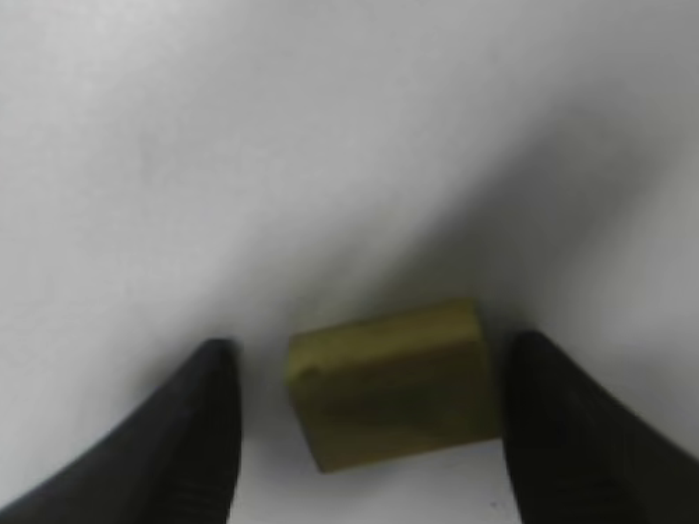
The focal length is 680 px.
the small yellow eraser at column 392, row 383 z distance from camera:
0.107 m.
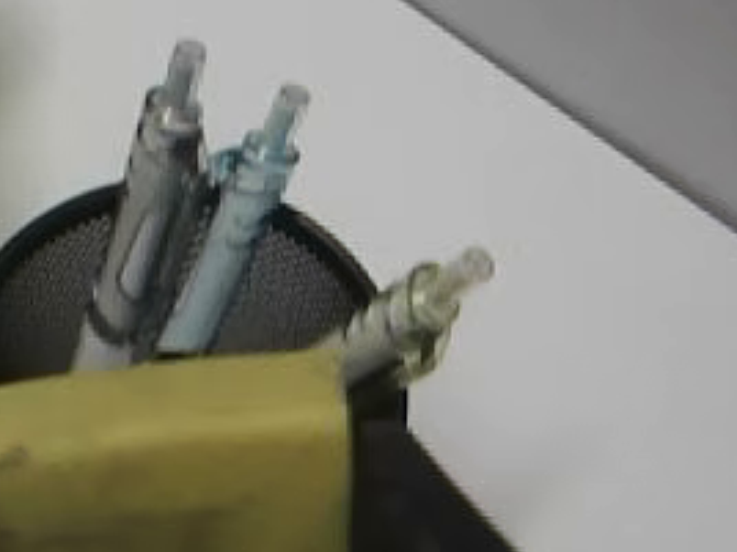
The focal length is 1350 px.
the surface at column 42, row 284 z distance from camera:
0.250 m.
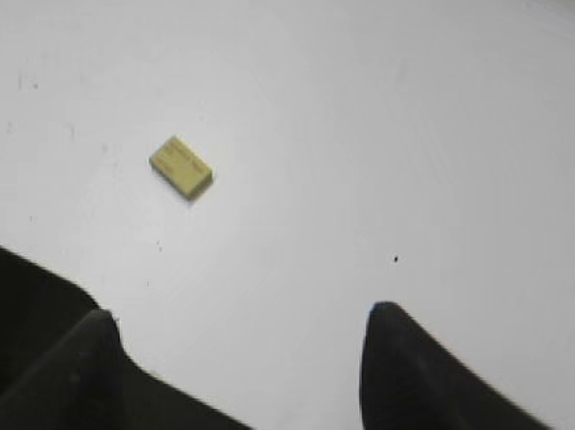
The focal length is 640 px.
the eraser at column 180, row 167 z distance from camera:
0.366 m.
